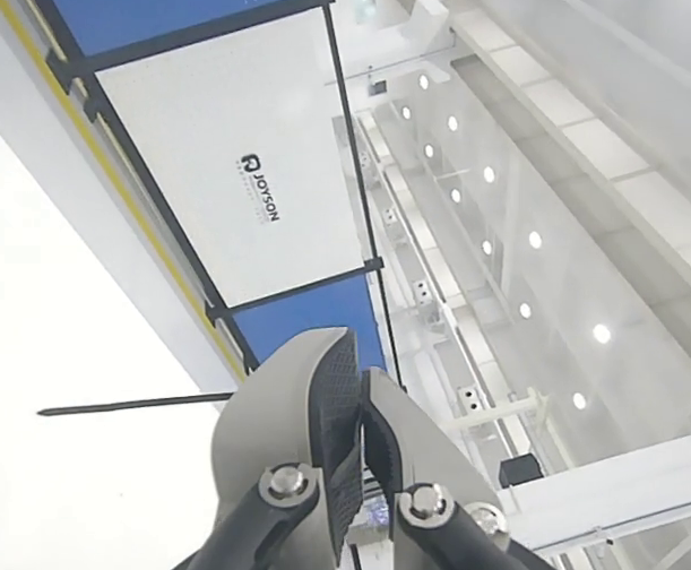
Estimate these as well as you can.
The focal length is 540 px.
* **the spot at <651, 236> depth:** 3416 millimetres
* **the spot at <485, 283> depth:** 6011 millimetres
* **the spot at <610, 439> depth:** 4143 millimetres
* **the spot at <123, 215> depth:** 2158 millimetres
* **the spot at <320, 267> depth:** 2613 millimetres
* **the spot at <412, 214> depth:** 6371 millimetres
